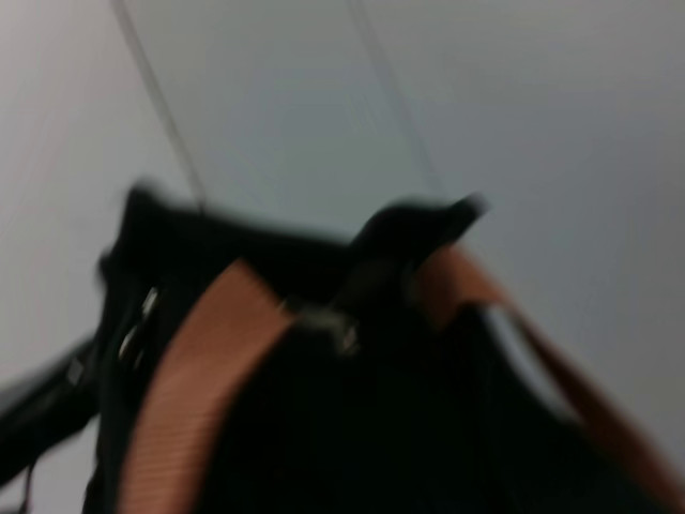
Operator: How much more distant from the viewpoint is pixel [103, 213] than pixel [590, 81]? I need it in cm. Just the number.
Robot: 33.3
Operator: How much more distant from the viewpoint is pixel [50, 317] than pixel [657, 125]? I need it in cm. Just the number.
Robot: 30.0
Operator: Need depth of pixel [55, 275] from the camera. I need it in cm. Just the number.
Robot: 75.4
